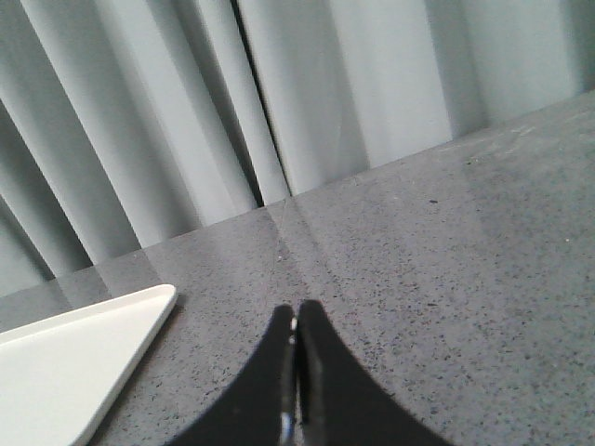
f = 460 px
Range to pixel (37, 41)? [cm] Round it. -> Approximately 62 centimetres.
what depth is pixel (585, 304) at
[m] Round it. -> Its depth is about 0.25 metres.
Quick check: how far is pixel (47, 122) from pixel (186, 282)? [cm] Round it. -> They're about 35 centimetres apart.
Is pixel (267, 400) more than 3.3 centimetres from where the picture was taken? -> Yes
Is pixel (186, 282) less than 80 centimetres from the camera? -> Yes
